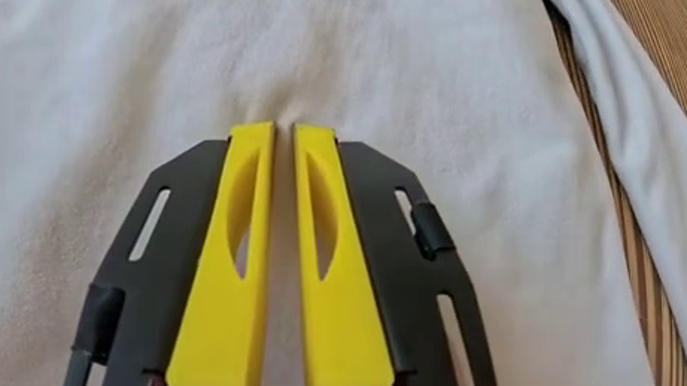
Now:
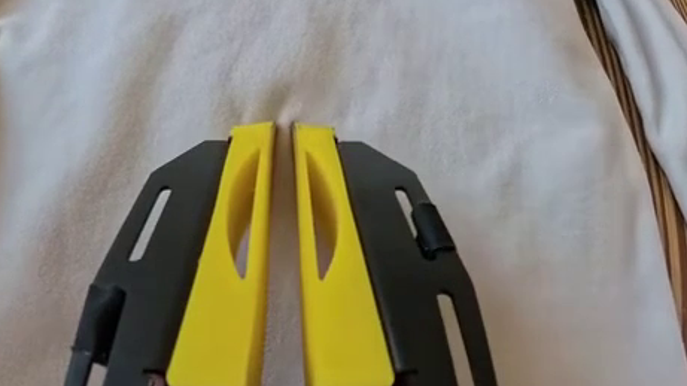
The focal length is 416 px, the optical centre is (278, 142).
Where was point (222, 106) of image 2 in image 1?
[225, 104]
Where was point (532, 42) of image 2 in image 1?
[516, 63]
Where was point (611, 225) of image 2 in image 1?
[581, 236]
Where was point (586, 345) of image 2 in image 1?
[560, 343]
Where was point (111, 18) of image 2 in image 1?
[106, 3]
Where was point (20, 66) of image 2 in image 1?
[5, 45]
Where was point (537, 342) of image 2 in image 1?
[518, 340]
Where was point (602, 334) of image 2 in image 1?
[574, 334]
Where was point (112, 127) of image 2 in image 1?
[110, 118]
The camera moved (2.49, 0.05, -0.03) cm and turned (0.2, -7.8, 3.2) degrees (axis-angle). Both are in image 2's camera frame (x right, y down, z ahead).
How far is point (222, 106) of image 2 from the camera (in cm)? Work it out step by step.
In image 1: (225, 104)
Lens distortion: small
Without the rotation = (225, 104) rotated by (-0.2, 7.8, -3.2) degrees = (280, 107)
Shift in x = 280 - 222 = 58 px
Pixels from centre = 280 - 278 = 2 px
Depth = (focal length · move right - pixels from centre · move ahead) / shift = (416 · 2.49 - 2 · (-0.03)) / 58 = (1035.84 - (-0.06)) / 58 = 1035.9 / 58 = 17.9 cm
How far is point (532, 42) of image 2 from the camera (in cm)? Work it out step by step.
In image 1: (516, 63)
Lens distortion: too large to triangulate
Estimated depth ≈ 18.5 cm
